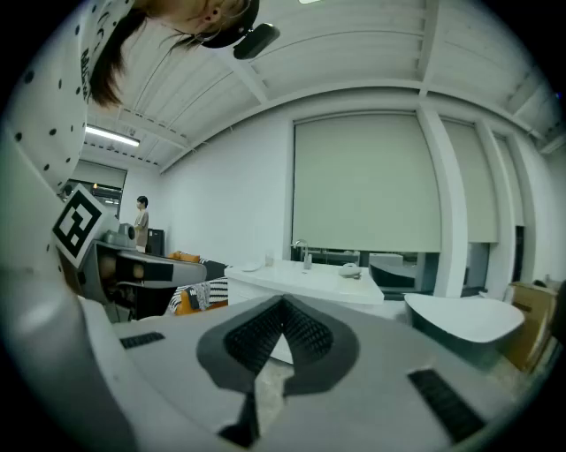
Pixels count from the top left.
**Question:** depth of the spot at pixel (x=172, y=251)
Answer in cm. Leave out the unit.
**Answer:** 233.7

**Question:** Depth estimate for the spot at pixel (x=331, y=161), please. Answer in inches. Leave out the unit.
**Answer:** 51.5

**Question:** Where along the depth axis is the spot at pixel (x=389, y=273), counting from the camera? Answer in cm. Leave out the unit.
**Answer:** 142.8

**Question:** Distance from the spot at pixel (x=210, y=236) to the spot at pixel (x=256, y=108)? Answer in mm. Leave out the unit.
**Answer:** 1863

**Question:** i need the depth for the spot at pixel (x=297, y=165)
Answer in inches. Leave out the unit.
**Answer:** 57.6

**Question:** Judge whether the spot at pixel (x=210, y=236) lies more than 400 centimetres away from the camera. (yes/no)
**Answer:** No.

